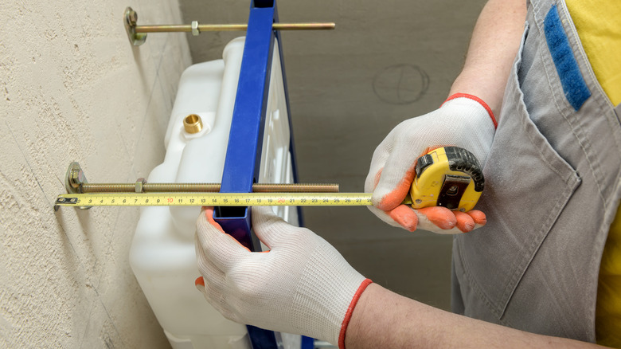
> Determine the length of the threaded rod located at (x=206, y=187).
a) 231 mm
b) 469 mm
a)
